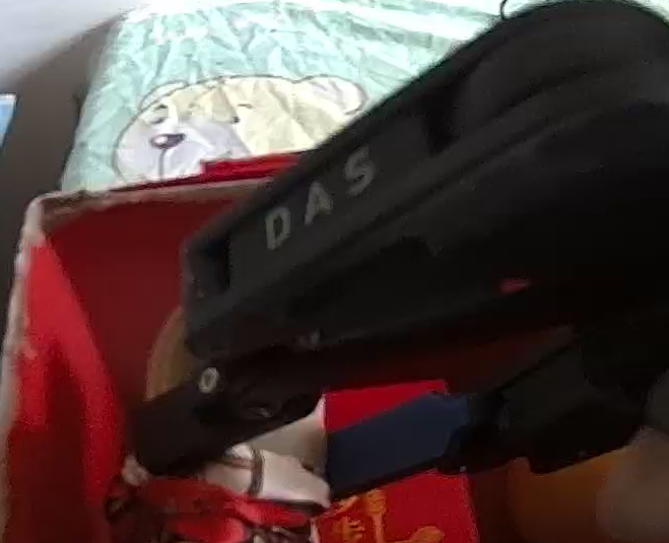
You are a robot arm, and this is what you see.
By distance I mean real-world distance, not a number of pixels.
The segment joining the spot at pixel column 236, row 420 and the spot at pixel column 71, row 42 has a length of 0.555 meters.
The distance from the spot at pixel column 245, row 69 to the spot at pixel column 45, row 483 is 0.394 meters.
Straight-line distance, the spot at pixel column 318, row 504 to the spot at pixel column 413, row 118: 0.107 meters.
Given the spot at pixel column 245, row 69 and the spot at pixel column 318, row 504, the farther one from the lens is the spot at pixel column 245, row 69.
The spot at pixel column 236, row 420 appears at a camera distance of 0.142 meters.
